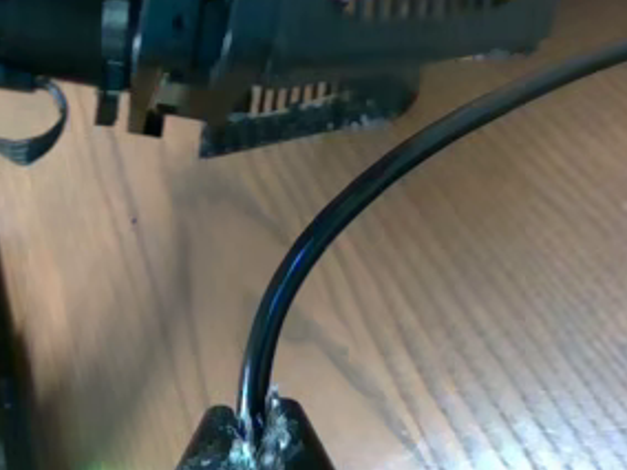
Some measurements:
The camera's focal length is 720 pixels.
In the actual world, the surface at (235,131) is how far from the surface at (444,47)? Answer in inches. approx 4.3 inches
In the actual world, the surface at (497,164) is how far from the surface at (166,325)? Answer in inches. approx 6.8 inches
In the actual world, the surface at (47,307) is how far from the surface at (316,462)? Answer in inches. approx 14.8 inches
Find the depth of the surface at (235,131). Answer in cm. Looks like 26.1 centimetres.
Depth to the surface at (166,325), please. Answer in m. Around 0.339 metres.
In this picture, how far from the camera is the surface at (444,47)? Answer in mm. The depth is 170 millimetres.
